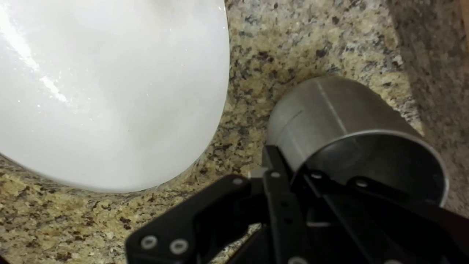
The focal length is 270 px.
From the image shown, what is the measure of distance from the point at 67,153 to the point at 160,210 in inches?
5.14

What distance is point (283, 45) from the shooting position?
237mm

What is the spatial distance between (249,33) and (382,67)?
123 millimetres

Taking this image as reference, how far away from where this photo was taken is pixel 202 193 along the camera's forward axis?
0.11m

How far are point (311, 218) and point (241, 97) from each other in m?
0.16

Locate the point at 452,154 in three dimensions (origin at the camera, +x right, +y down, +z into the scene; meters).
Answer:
(0.184, 0.018, 0.227)

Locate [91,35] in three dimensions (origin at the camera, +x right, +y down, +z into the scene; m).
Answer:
(-0.139, -0.096, 0.264)

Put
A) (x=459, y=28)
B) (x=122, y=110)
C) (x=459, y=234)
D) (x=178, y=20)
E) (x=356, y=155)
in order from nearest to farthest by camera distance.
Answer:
(x=459, y=234), (x=459, y=28), (x=356, y=155), (x=178, y=20), (x=122, y=110)

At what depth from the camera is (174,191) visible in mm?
308

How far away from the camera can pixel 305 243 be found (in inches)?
2.97

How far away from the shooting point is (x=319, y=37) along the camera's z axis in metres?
0.23

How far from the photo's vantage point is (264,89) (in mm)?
254

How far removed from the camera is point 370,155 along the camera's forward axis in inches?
7.52

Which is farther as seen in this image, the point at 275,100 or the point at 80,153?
the point at 80,153

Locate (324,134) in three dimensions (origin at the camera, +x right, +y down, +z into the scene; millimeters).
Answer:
(46, 1, 137)

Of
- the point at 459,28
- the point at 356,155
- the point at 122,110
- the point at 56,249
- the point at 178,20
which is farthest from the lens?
the point at 56,249

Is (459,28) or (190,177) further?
(190,177)

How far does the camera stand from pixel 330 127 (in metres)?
0.14

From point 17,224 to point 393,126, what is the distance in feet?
1.41

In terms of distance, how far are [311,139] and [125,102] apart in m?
0.22

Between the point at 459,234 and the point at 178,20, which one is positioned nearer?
the point at 459,234

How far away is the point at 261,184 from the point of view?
12.7cm

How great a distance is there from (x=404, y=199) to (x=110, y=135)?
29.2cm
